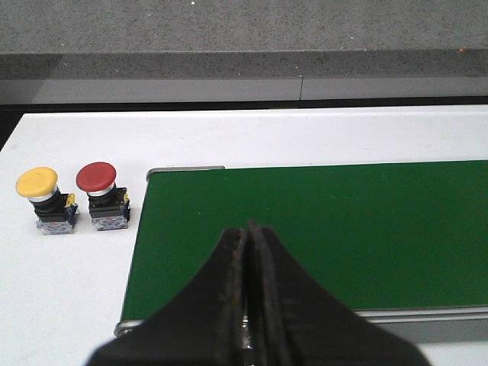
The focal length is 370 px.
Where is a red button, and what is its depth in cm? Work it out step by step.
Position in the image: (95, 177)
Edge pixels: (76, 176), (115, 176)
Size in the image = 115 - 76 = 39 px
Actual size ~ 3.8 cm
Distance = focal length * actual size / size in the image = 370 * 3.8 / 39 = 36.1 cm
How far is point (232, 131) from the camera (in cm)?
52.7
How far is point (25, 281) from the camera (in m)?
0.37
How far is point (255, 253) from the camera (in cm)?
10.3
